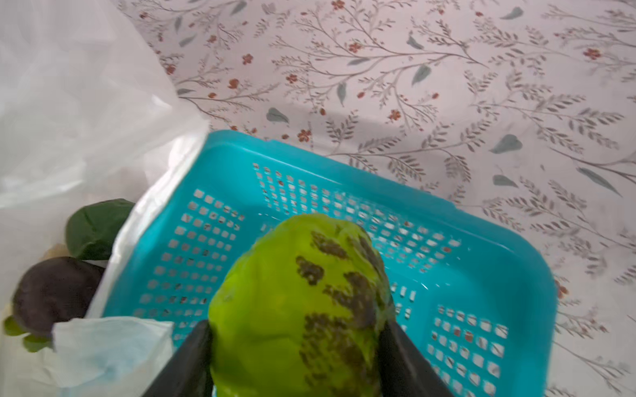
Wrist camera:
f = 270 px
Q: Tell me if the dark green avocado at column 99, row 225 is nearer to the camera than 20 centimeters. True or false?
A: false
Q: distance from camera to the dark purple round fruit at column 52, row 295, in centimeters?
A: 20.3 centimeters
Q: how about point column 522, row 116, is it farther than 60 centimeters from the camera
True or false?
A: false
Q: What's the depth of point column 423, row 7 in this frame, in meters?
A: 0.354 meters
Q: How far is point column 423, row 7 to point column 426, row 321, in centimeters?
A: 35.6 centimeters
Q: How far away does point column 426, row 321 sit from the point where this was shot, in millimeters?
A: 262 millimeters
